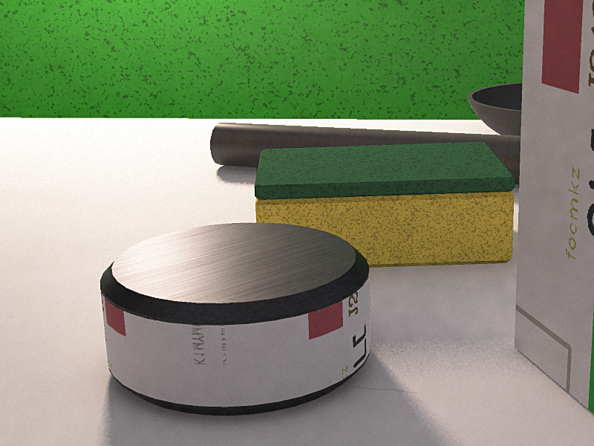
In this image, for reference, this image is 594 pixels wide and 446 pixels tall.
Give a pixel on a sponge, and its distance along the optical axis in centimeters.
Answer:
(395, 200), 39.3 centimeters

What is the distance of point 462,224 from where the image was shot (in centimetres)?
39.5

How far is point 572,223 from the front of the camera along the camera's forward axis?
0.278 m

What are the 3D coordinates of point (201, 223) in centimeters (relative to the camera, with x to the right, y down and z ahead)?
(-4.6, 0.0, 47.2)

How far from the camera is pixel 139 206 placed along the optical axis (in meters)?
0.505

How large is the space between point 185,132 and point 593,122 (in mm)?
448

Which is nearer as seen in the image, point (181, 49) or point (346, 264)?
point (346, 264)

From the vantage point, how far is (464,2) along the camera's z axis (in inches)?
36.20

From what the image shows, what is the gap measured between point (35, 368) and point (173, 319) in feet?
0.235

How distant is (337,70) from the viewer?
96.3cm

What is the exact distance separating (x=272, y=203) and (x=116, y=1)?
65.5 cm

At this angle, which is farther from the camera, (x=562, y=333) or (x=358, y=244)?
(x=358, y=244)

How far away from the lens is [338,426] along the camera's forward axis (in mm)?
278

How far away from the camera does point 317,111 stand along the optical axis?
97.9 cm

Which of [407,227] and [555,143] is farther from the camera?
[407,227]

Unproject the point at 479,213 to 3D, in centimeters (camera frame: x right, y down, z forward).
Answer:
(7.3, -0.4, 39.4)

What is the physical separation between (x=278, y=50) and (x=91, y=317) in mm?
642

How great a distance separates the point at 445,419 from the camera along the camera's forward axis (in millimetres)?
279
